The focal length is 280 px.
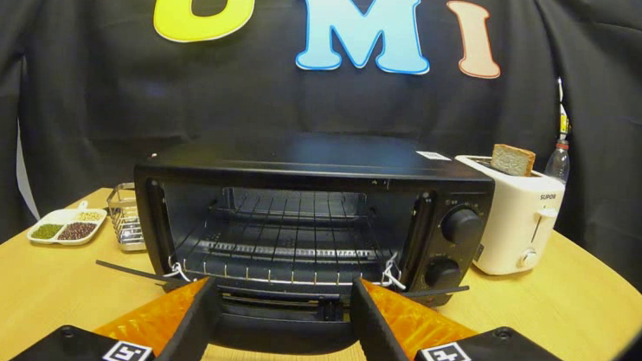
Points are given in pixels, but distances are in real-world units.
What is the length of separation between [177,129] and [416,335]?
2.312ft

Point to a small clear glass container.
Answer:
[126,215]

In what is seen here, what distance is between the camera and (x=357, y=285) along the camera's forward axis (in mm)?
144

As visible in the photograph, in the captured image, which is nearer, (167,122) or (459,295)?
(459,295)

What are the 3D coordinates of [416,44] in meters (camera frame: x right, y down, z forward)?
(0.269, -0.416, 0.656)

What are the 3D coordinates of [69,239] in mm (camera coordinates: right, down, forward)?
(-423, 120, 332)

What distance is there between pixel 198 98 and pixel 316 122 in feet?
0.985

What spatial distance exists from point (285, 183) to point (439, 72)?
68.3 centimetres

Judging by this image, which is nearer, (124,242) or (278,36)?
(124,242)

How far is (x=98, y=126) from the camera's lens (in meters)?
0.588

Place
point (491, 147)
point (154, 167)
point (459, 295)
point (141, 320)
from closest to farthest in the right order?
point (141, 320), point (154, 167), point (459, 295), point (491, 147)

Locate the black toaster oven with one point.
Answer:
[312, 221]

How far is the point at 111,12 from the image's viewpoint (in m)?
0.492

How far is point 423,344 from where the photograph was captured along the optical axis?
8.1 cm

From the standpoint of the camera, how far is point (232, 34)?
586 mm

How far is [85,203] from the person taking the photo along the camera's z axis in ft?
1.485

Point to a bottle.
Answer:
(557, 161)

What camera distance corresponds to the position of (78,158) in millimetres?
588

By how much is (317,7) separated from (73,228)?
2.597 feet

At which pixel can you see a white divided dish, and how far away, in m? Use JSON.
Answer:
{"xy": [66, 226], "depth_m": 0.366}

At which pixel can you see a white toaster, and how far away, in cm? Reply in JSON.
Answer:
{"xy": [518, 215], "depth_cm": 30.7}

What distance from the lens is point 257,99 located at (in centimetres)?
64.5
